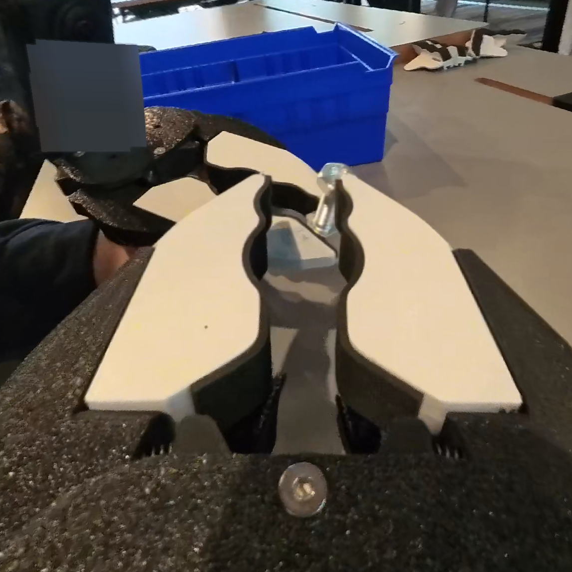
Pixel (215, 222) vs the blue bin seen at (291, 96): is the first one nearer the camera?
yes
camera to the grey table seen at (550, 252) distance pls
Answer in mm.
259 millimetres
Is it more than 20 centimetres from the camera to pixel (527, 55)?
yes
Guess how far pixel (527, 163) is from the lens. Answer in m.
0.339 metres
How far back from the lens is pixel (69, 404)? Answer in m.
0.067 metres
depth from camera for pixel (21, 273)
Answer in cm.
25.0 centimetres
